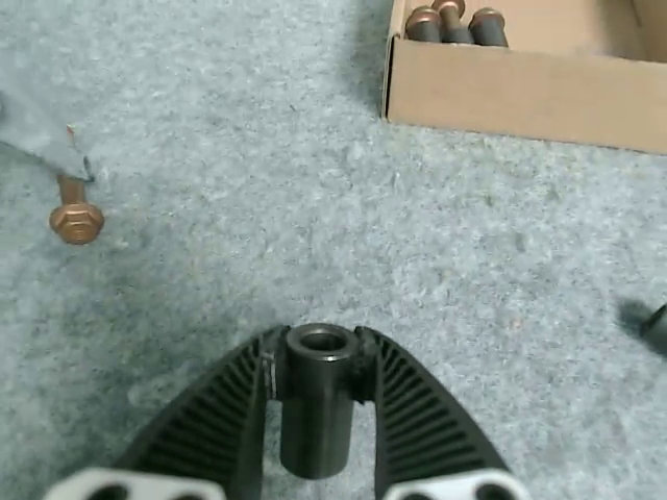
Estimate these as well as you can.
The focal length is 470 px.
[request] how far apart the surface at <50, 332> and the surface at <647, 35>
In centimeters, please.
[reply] 34.7 cm.
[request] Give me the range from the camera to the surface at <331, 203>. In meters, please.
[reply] 0.219 m.
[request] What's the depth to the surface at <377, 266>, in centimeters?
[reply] 20.1 cm.
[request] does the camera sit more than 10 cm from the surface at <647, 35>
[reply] Yes.
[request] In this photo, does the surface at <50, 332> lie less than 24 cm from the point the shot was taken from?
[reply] Yes.
